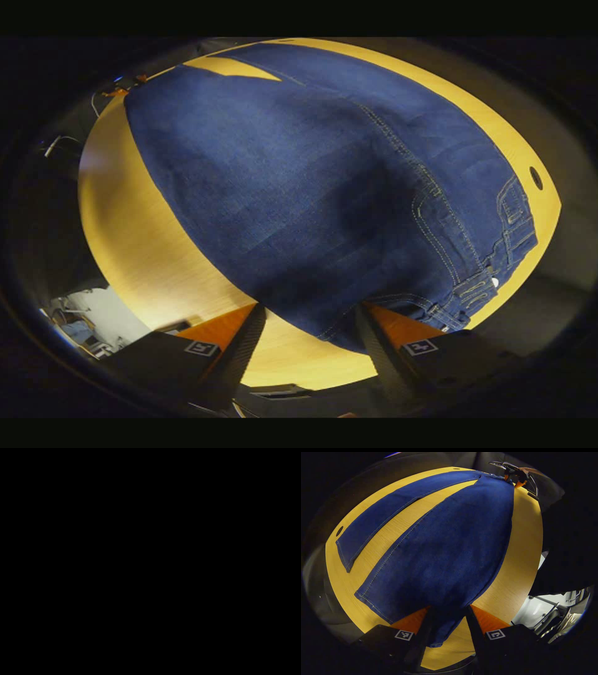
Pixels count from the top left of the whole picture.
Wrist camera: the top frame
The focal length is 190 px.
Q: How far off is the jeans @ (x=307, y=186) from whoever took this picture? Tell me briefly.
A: 11.9 centimeters.
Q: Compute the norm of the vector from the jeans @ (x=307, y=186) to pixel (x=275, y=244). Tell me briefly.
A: About 4.8 centimeters, straight-line.
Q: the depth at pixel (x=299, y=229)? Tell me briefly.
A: Looks like 12.3 centimeters.
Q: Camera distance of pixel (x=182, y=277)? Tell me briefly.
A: 12.8 centimeters from the camera.
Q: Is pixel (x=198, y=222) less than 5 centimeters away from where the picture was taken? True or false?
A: False
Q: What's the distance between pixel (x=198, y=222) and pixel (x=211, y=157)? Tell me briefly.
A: Around 5.4 centimeters, point to point.
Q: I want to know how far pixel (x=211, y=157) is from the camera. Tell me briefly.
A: Close to 11.5 centimeters.
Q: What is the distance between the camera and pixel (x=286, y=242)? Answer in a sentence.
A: The depth is 12.4 centimeters.
